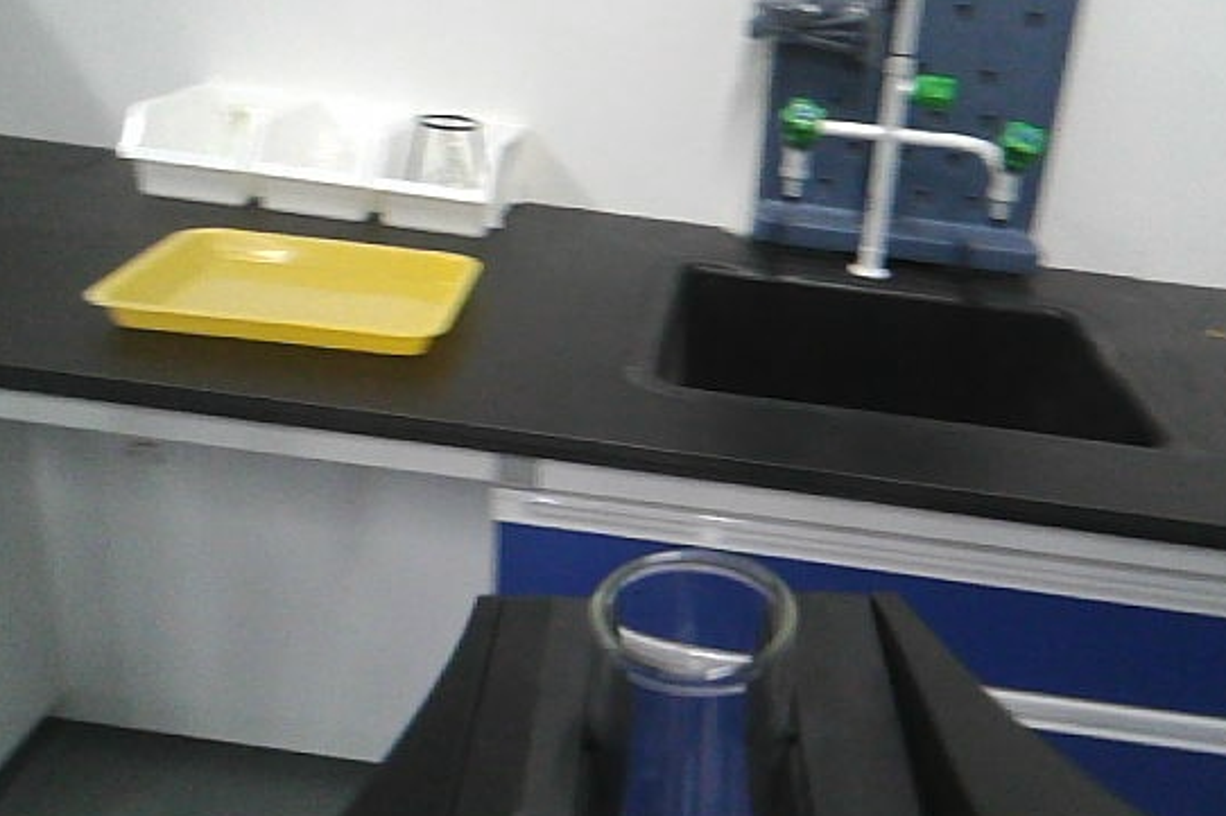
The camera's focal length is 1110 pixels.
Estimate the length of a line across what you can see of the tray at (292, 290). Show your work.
Actual span ≈ 33.9 cm
Opposite edges: (111, 272), (462, 308)
Span in pixels = √((462 - 111)² + (308 - 272)²) = 353 px
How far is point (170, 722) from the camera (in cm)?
150.3
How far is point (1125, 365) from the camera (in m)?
1.279
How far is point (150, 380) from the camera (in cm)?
96.7
